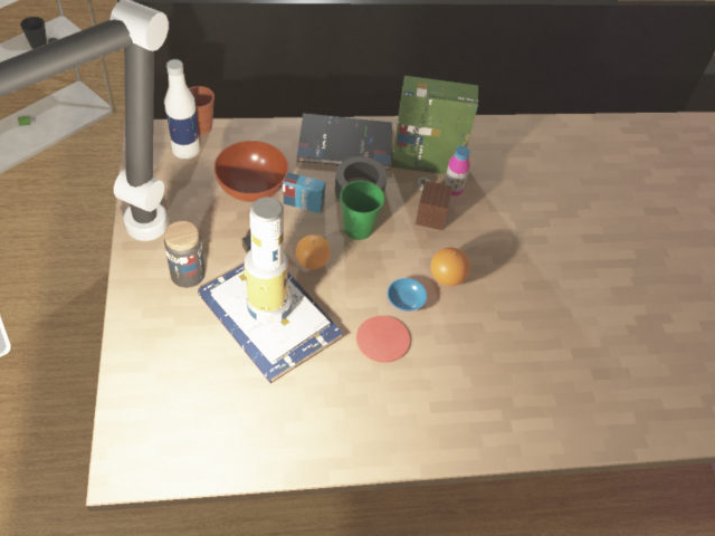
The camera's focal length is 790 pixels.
Q: is the block seen at (x=434, y=206) further away than 0.9 m from cam
Return a boolean.
A: True
Q: What's the depth to the bowl seen at (x=407, y=294), in m? Just the number.
A: 1.55
Q: Who's farther from the camera here, the spot at pixel (x=455, y=125) or the spot at pixel (x=134, y=94)?
A: spot at pixel (x=455, y=125)
